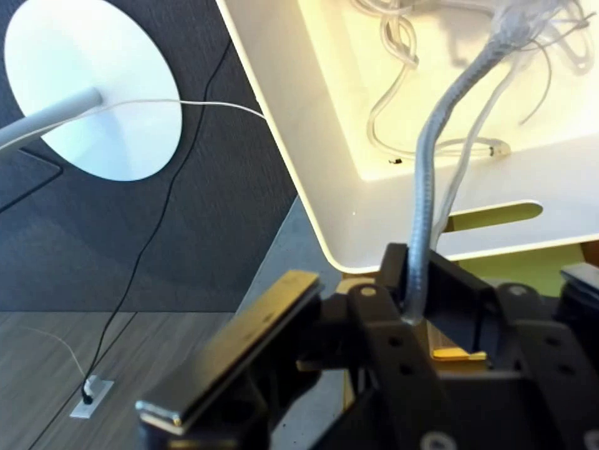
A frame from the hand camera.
Prompt: How much greater is the camera distance to the spot at pixel [16, 64] than to the spot at pixel [361, 107]?
Response: Close to 94.4 cm.

Prompt: I need to know which of the spot at pixel [224, 351] and the spot at pixel [86, 345] is farther from the camera.
Response: The spot at pixel [86, 345] is the farther one.

Prompt: What distance separates the spot at pixel [459, 255] from the camera?
Response: 39.1 cm from the camera.

Prompt: How far away does the spot at pixel [97, 426] sit from the point where this was shot?
Response: Around 149.0 cm.

